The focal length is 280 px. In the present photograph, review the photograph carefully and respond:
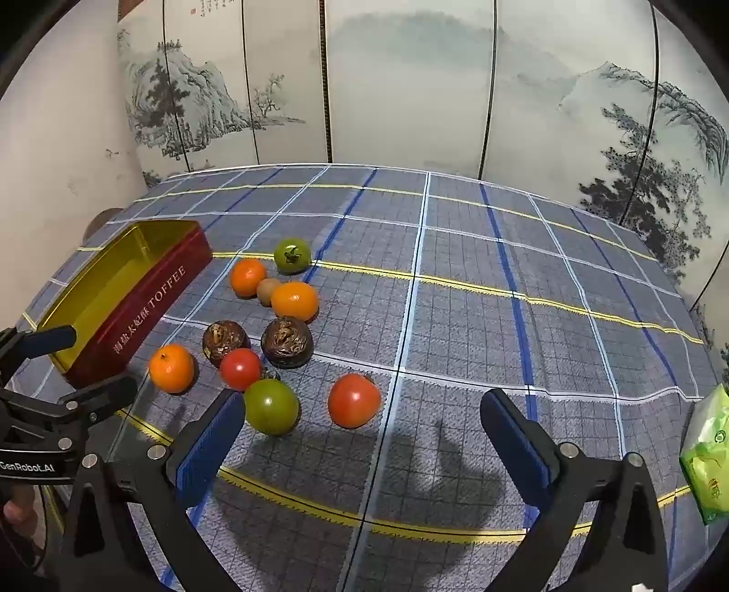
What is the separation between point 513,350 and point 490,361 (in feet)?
0.09

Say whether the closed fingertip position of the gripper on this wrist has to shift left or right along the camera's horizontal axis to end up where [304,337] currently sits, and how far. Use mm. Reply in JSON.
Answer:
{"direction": "left", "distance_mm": 43}

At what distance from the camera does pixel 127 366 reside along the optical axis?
0.647 ft

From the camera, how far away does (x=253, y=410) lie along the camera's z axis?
0.15 metres

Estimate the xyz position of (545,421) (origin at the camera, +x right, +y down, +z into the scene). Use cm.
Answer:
(13.5, 8.2, 16.2)

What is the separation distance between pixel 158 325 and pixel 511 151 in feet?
2.99

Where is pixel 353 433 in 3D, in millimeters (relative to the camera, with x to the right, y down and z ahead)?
(-6, 80, 168)

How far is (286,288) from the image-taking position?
22.3 centimetres

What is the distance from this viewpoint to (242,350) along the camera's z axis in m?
0.18

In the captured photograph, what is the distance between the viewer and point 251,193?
44.7cm

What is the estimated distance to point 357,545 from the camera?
0.384 ft

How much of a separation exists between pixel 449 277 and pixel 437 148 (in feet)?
2.18

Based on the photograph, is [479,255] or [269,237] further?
[269,237]

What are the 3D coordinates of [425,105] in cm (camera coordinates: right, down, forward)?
(18.5, -59.4, 64.4)

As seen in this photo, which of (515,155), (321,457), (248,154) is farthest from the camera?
(248,154)

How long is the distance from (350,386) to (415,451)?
0.06m

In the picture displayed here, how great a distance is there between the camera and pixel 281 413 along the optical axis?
152 mm

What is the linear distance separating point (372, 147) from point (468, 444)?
0.87 meters

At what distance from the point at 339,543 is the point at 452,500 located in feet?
0.23

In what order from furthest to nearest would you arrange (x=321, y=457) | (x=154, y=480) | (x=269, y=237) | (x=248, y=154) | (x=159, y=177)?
(x=159, y=177), (x=248, y=154), (x=269, y=237), (x=321, y=457), (x=154, y=480)

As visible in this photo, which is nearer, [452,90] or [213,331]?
[213,331]

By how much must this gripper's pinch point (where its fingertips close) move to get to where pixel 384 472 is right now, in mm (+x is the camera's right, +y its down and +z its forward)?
(13, 63, 21)

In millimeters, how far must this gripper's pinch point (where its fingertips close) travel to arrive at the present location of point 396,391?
68

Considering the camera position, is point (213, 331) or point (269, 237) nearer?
point (213, 331)

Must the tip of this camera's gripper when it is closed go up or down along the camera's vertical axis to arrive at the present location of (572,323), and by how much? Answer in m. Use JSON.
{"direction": "up", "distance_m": 0.022}

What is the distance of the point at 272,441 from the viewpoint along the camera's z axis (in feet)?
0.54

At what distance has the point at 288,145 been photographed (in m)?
0.93
